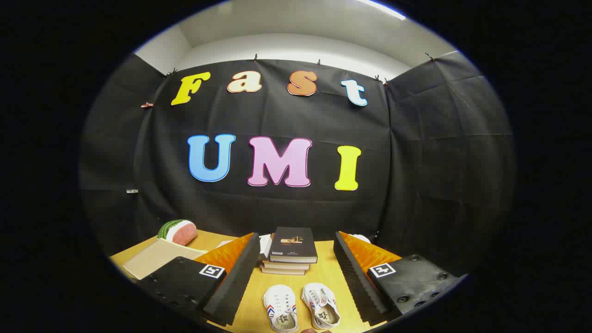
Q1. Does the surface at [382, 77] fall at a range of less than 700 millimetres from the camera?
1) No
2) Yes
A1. 1

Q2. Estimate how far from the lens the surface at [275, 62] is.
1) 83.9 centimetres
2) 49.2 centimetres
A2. 1

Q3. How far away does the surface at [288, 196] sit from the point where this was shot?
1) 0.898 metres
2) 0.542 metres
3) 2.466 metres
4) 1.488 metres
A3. 1

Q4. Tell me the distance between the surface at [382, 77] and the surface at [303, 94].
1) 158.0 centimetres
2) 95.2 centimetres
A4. 2

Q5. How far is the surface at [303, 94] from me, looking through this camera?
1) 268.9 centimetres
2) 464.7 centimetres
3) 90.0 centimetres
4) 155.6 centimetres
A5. 3

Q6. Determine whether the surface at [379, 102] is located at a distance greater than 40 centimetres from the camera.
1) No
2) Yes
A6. 2

